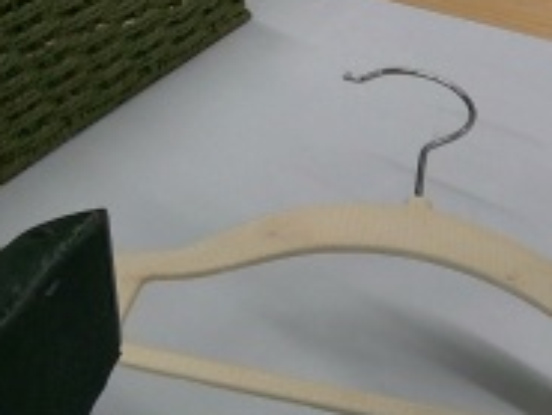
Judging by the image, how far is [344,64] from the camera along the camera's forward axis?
0.37 metres

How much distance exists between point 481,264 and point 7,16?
26.5 centimetres

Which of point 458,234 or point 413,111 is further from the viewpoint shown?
point 413,111

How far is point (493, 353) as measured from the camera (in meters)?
0.22

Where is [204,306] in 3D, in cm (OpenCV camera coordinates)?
(-2.8, 4.0, 26.5)

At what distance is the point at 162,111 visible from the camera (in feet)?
1.24

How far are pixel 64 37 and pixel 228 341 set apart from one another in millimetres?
196

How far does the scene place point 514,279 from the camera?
0.18 metres

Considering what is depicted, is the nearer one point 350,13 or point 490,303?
point 490,303

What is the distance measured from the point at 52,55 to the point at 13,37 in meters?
0.02

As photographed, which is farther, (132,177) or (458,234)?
(132,177)

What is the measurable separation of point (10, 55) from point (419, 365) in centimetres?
25.3

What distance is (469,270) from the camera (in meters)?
0.18

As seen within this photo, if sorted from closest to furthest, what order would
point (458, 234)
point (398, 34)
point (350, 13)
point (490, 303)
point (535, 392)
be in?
1. point (458, 234)
2. point (535, 392)
3. point (490, 303)
4. point (398, 34)
5. point (350, 13)

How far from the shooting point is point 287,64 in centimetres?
38.4

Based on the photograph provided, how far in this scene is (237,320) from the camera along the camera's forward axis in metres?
0.26

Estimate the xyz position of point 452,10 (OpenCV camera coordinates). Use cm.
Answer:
(11.8, -13.1, 42.3)

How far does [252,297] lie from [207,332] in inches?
0.89

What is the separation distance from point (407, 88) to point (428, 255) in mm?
176

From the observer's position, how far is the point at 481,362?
0.724ft

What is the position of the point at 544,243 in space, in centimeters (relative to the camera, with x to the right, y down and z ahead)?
(10.6, 1.4, 24.9)

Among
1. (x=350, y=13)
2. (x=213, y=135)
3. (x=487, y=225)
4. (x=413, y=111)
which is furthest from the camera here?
(x=350, y=13)

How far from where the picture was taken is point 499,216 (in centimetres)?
26.4
